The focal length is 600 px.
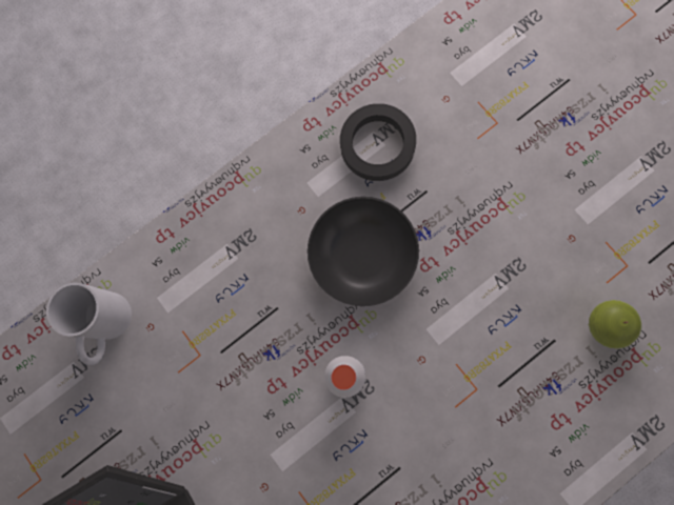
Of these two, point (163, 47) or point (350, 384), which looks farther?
point (163, 47)

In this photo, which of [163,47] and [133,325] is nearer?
[133,325]

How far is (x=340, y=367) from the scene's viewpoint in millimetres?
719

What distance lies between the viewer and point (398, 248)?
853mm

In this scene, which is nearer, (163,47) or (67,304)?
(67,304)

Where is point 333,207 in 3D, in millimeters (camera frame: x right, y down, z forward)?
(-5, -63, 841)

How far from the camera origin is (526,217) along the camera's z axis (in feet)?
2.828

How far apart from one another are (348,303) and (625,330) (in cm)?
36.0

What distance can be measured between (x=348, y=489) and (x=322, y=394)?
13.1cm

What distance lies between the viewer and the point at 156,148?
1.612 metres

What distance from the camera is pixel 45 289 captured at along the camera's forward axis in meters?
1.557

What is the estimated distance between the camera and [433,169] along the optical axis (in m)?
0.882

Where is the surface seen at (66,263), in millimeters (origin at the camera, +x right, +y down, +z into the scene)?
(-709, 29, 1567)

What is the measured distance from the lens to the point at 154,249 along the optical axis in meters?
0.882

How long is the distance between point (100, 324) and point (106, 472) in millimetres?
205

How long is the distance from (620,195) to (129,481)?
29.76 inches

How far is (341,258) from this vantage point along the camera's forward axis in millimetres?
861
